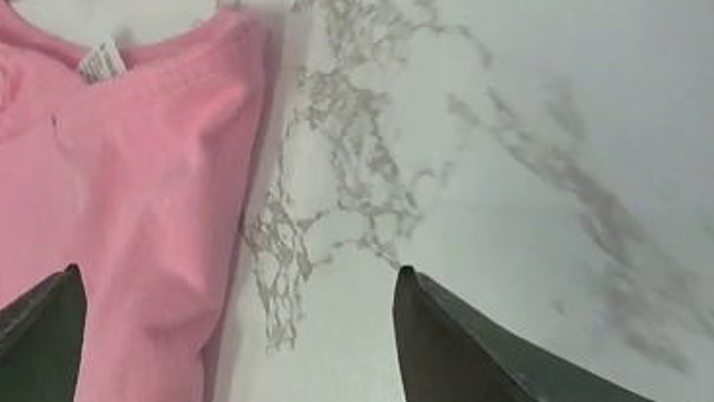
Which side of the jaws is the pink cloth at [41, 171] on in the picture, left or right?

Left.

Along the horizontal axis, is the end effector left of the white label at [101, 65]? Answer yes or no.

No.

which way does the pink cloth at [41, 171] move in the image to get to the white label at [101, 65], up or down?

Up.

